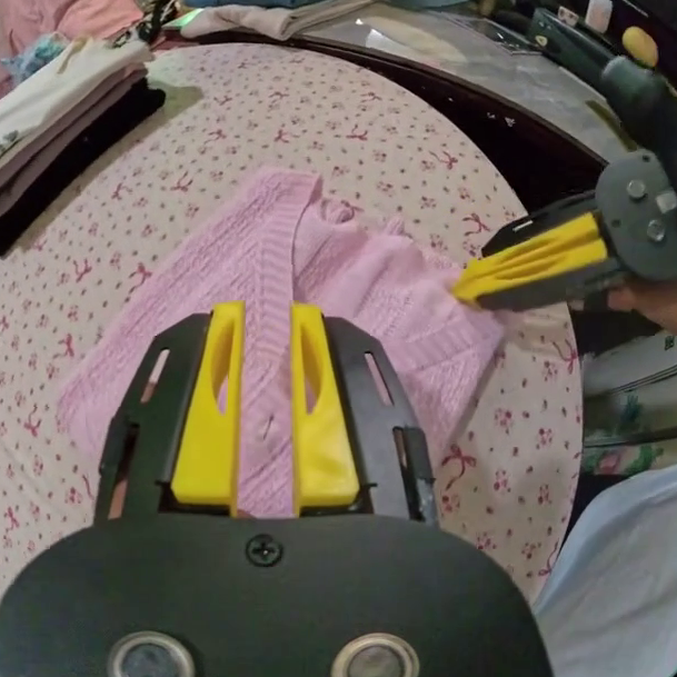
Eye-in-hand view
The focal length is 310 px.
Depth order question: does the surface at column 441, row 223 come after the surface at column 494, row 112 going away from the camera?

nope

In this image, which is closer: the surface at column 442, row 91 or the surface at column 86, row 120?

The surface at column 86, row 120 is closest.

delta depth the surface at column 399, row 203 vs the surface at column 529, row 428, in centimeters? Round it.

6 cm farther.

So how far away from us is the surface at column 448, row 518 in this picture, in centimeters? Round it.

About 23 cm from the camera.

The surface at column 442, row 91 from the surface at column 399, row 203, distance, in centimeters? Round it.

Just about 29 cm.

